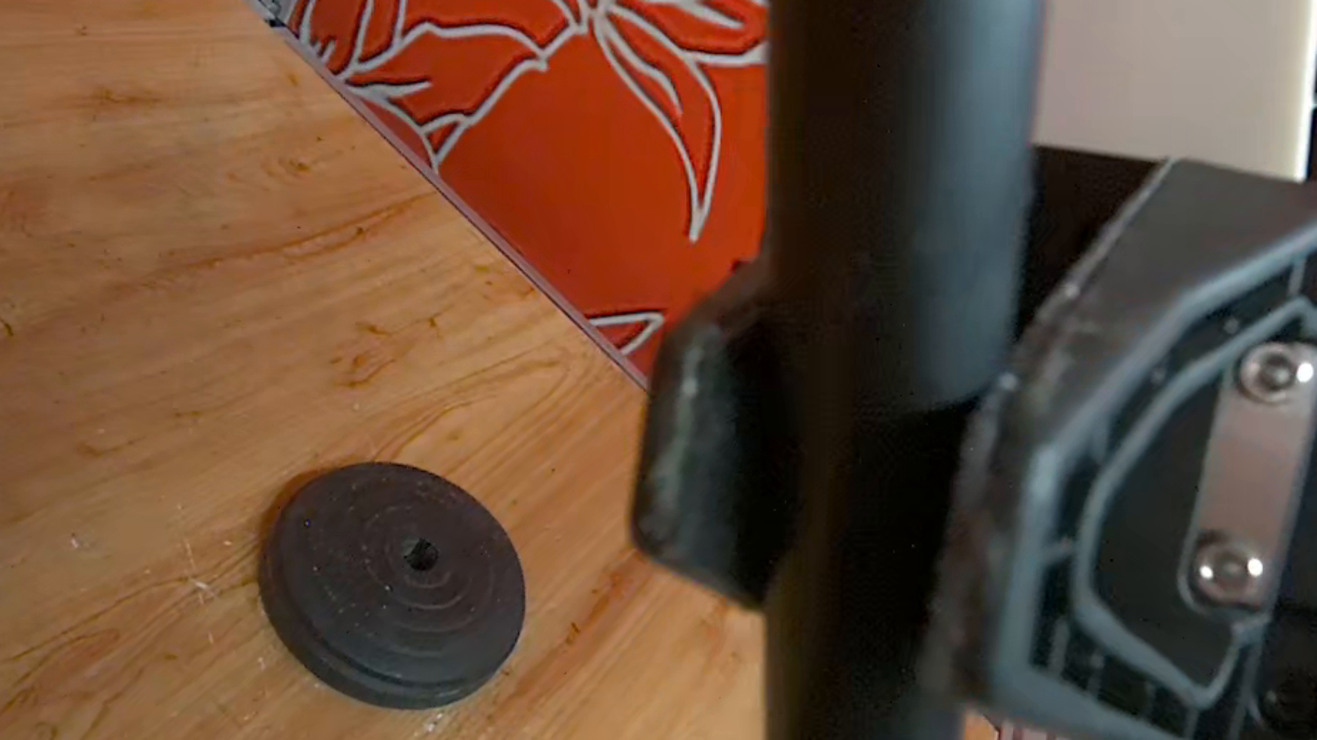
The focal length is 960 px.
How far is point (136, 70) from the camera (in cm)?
53.4
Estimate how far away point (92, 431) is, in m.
0.383
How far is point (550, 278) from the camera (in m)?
0.743
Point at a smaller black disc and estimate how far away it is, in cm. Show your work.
Position in the image: (394, 569)
Edges: (272, 525), (515, 646)
Size in the image = sqrt((515 - 272)^2 + (646 - 525)^2) = 271 px
Actual size ≈ 11.0 cm
Distance = focal length * actual size / size in the image = 960 * 11.0 / 271 = 39.0 cm
